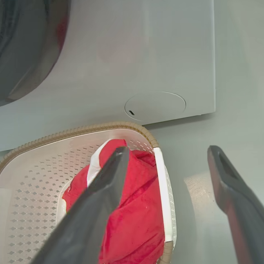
What is the distance between the camera and point (240, 0), in centimeters? Round it. Return JSON.
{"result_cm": 52}

Estimate the camera's range to point (37, 0). [centimeters] Round it. Return JSON.
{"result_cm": 21}

What is the depth value of point (64, 141), in centimeters? Round it. Return JSON.
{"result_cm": 39}

Which has more distance from the camera: point (63, 202) or point (251, 145)? Return JSON.
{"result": "point (63, 202)"}

What is the distance between the camera and point (20, 168), in centimeters? Round it. Return JSON.
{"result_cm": 40}

